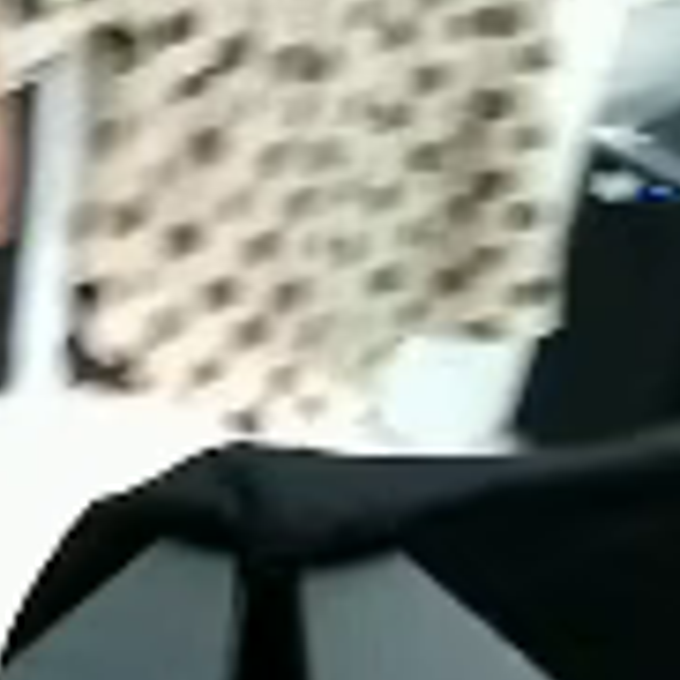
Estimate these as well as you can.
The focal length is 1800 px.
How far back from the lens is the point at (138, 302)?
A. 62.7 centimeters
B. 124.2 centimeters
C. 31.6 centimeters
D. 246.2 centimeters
B

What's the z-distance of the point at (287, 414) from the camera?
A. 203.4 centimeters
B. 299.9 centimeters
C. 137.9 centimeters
C

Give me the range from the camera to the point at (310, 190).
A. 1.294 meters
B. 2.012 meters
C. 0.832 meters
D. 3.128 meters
A

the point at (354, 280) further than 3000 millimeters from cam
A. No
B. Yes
A

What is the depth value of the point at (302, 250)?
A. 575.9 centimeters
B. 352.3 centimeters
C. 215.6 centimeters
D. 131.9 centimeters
D

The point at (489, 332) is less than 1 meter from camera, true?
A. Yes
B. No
B

